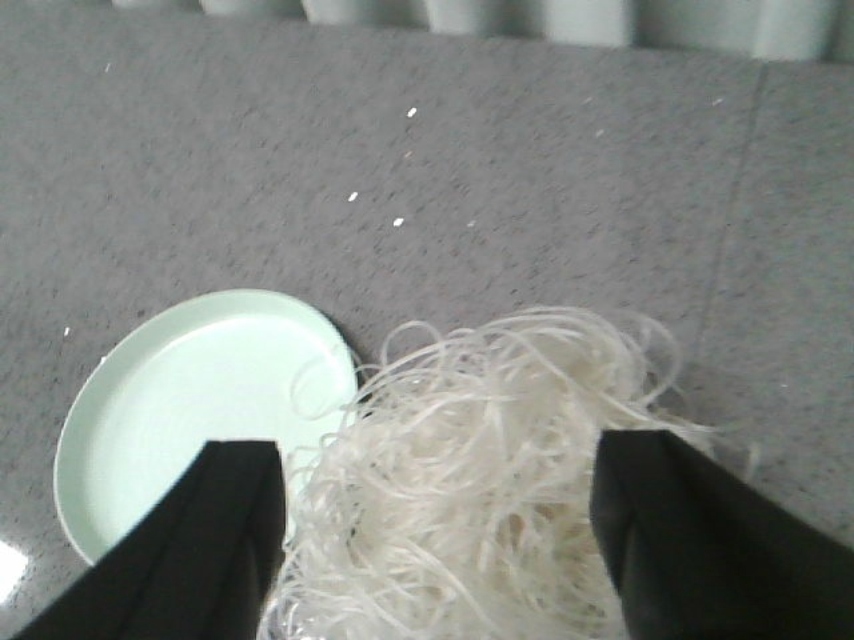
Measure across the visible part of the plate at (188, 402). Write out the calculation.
True span ≈ 18.3 cm
Edges: (54, 462), (351, 355)
Span in the image = √((351 - 54)² + (462 - 355)²) = 316 px
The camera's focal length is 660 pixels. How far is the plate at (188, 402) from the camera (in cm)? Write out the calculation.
Depth = focal length × true span / span in the image = 660 × 18.3 / 316 = 38.2 cm
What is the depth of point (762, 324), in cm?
37.2
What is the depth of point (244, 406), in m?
0.406
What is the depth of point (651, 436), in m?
0.101
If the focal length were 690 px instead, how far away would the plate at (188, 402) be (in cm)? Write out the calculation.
Depth = focal length × true span / span in the image = 690 × 18.3 / 316 = 40.0 cm
